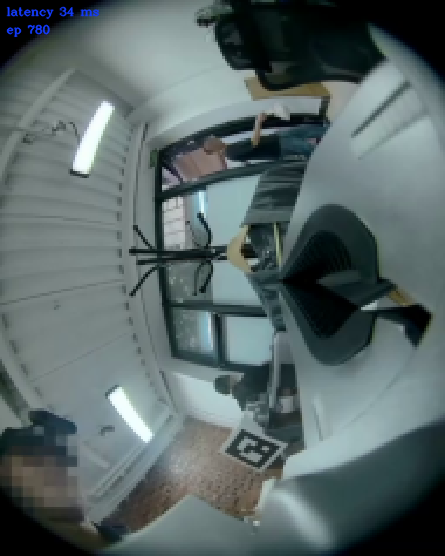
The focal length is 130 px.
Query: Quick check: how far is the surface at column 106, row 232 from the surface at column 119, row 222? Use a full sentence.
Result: distance from the surface at column 106, row 232 to the surface at column 119, row 222 is roughly 0.24 meters
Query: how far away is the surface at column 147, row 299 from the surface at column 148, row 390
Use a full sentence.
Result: The real-world distance between the surface at column 148, row 390 and the surface at column 147, row 299 is approximately 1.59 meters.
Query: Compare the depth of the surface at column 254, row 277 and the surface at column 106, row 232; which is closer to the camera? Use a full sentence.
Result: For the surface at column 254, row 277 versus the surface at column 106, row 232, closer to the camera is the surface at column 254, row 277.
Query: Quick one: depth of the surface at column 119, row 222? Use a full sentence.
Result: The estimated depth of the surface at column 119, row 222 from the camera is 1.45 meters.
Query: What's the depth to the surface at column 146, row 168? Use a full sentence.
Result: In this image, the depth of the surface at column 146, row 168 is roughly 1.47 meters.
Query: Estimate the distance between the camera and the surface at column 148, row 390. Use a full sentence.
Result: The camera sees the surface at column 148, row 390 at a depth of 1.62 meters.
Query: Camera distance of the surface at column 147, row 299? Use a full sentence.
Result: The distance from the camera to the surface at column 147, row 299 comes out to 1.67 meters.
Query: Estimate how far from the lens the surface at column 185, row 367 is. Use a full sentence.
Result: The camera depth at the surface at column 185, row 367 is 1.74 meters.
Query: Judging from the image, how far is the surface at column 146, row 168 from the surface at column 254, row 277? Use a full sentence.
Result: The Euclidean distance from the surface at column 146, row 168 to the surface at column 254, row 277 measures 2.32 meters.
